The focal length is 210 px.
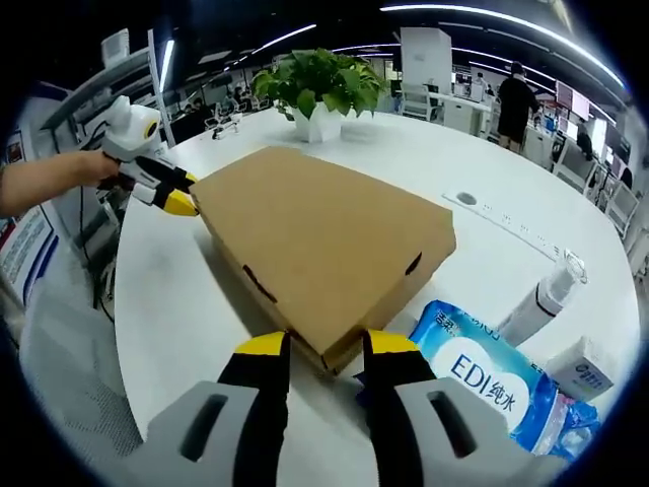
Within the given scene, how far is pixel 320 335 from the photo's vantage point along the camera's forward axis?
0.097 metres

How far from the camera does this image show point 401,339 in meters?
0.092

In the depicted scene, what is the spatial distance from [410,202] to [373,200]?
0.031 meters

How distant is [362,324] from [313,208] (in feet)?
0.333

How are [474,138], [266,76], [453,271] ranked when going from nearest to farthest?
[453,271] < [266,76] < [474,138]

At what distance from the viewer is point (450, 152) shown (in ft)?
1.610

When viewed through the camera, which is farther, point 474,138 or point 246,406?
point 474,138

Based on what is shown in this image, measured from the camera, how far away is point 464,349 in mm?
122

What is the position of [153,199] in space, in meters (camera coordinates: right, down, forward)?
(-0.210, -0.050, 0.197)

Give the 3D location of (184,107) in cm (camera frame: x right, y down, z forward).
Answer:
(-415.1, -391.5, 435.0)

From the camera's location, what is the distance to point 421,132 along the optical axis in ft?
2.095

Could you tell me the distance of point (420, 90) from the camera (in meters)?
2.252

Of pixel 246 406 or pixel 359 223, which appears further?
pixel 359 223

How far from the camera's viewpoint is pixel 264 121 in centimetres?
103.9

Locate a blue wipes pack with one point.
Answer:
(497, 391)

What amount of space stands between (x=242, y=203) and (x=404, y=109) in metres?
3.342

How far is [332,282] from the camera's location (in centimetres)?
11.9

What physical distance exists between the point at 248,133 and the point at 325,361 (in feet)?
3.268
